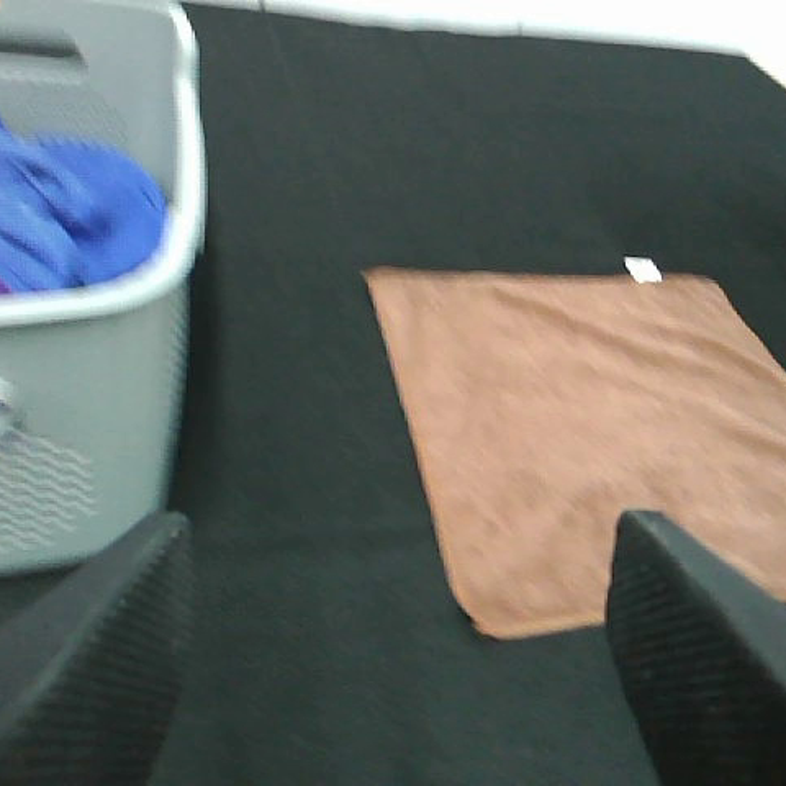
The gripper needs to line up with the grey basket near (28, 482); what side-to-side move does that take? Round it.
16 centimeters left

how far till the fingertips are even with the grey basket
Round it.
Approx. 22 centimeters

